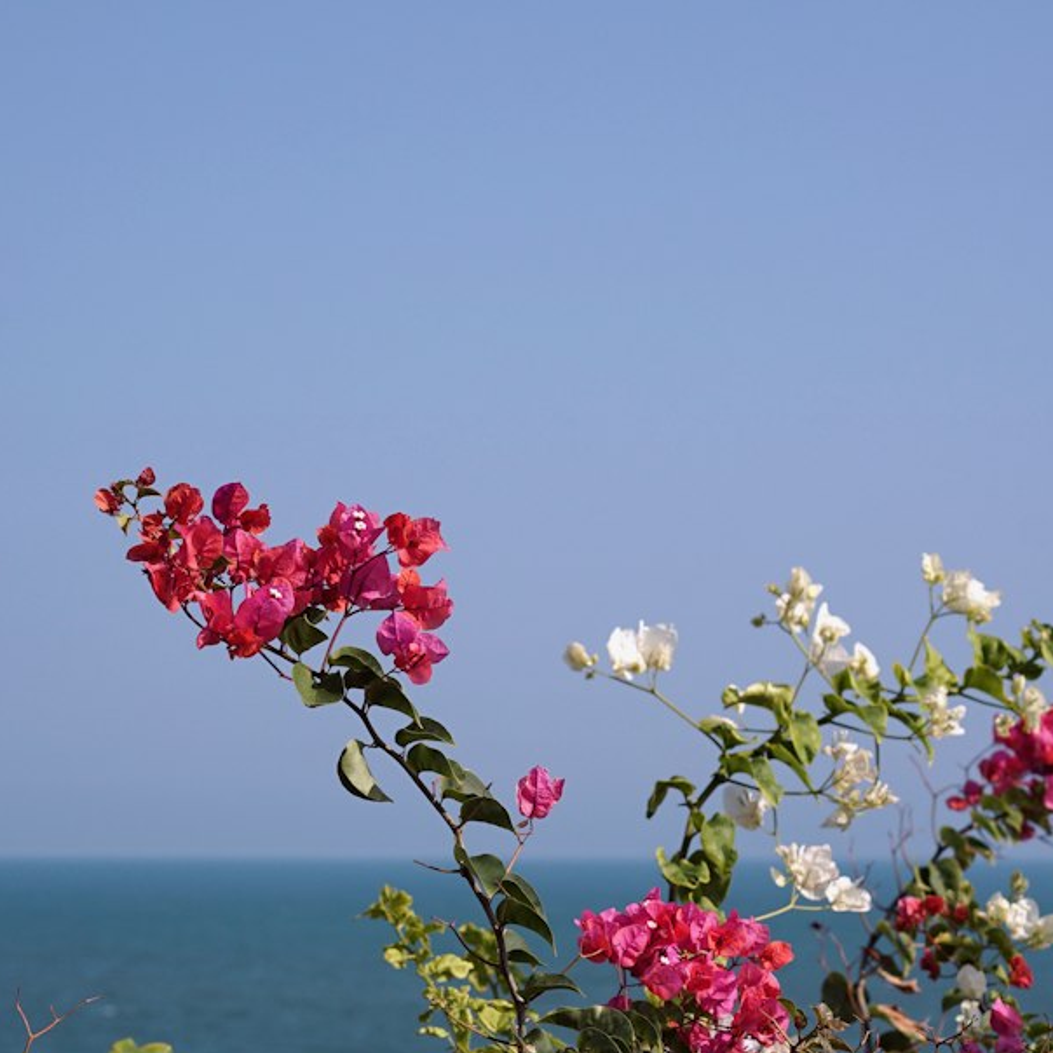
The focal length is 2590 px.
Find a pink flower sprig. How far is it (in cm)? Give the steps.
Location: (288, 570)
Endpoints: (96, 502), (452, 609)
Apparent span = sqrt((452 - 96)^2 + (609 - 502)^2) = 372 px
True span ≈ 20.5 cm
Distance = focal length * true span / apparent span = 2590 * 20.5 / 372 = 142.7 cm
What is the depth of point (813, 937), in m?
1.62
